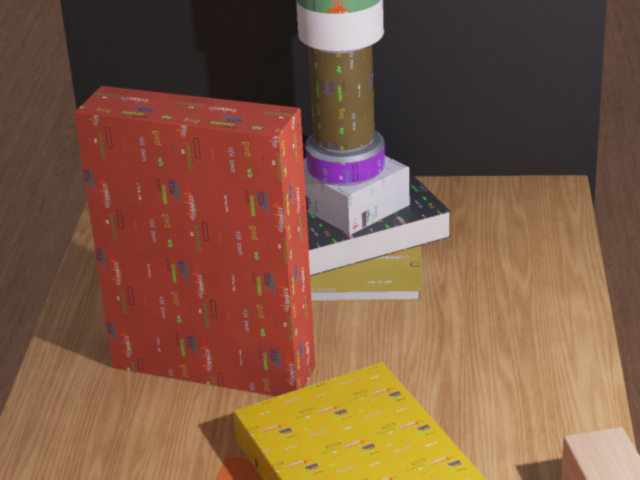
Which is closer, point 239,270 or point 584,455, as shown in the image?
point 584,455

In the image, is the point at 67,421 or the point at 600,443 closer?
the point at 600,443

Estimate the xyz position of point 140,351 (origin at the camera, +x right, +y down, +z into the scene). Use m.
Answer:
(-0.176, 0.110, 1.434)

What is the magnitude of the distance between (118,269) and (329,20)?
0.327 m

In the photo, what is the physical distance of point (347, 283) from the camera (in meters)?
1.546

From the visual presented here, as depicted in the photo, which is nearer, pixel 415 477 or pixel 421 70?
pixel 415 477

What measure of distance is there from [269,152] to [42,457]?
0.359 metres

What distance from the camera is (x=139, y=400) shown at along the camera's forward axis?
1.412 metres

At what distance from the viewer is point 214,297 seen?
1367 mm

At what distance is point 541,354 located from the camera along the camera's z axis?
144.5 centimetres

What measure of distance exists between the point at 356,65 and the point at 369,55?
2.1 centimetres

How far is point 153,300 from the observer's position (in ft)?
4.573

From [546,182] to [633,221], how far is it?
1144 mm

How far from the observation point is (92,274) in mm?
1608

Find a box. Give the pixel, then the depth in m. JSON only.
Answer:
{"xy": [200, 237], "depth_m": 1.335}

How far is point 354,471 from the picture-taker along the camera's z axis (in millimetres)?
1258

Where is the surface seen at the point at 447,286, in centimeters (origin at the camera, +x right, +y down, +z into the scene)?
(13.6, 5.0, 155.6)

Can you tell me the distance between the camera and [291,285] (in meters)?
1.337
